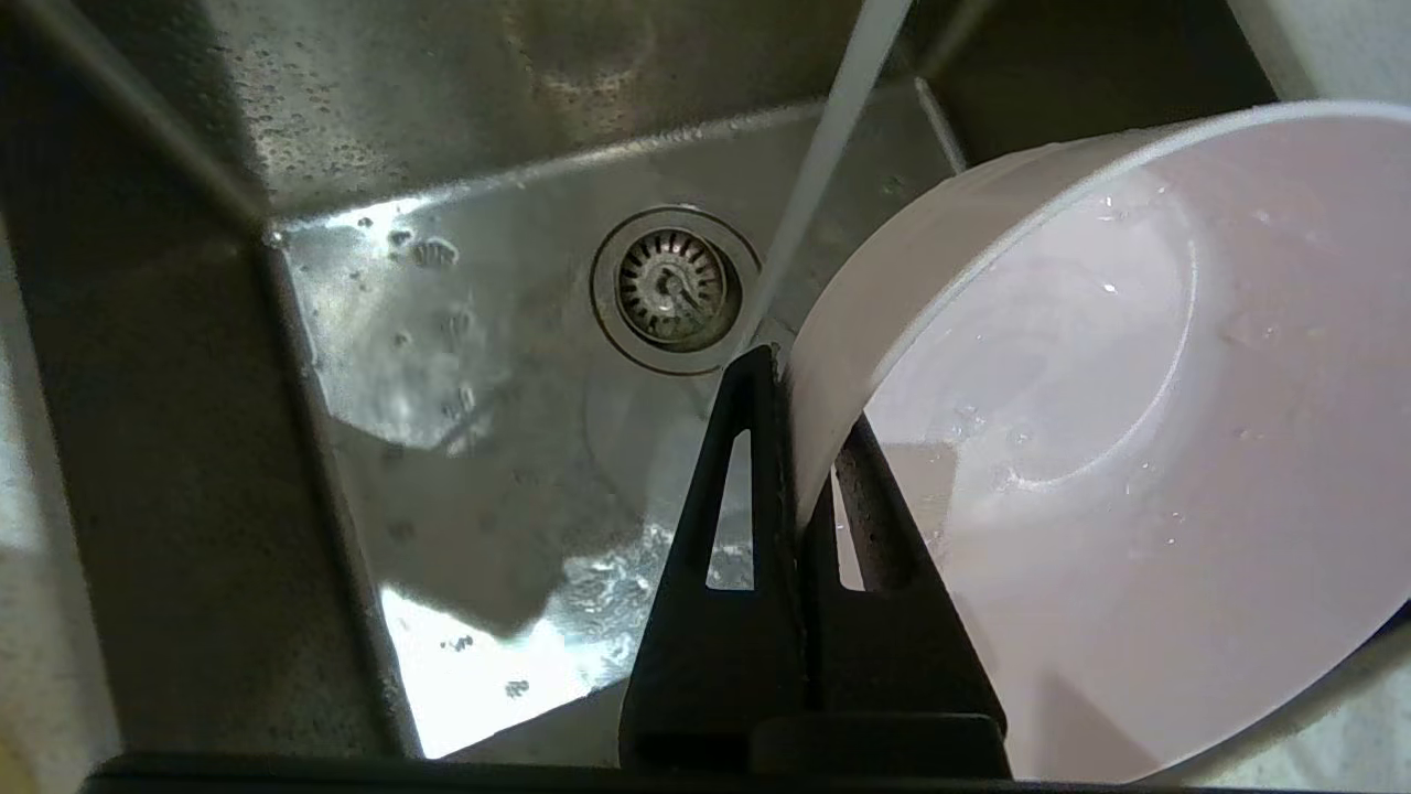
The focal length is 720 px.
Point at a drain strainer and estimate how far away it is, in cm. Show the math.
Pixel: (674, 266)
Endpoints: (644, 365), (693, 210)
Apparent size = √((693 − 644)² + (365 − 210)²) = 163 px
Real size ≈ 11.6 cm
Depth = focal length × real size ÷ apparent size = 720 × 11.6 ÷ 163 = 51.2 cm
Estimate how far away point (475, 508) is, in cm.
43.7
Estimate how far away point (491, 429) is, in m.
0.450
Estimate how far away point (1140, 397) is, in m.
0.155
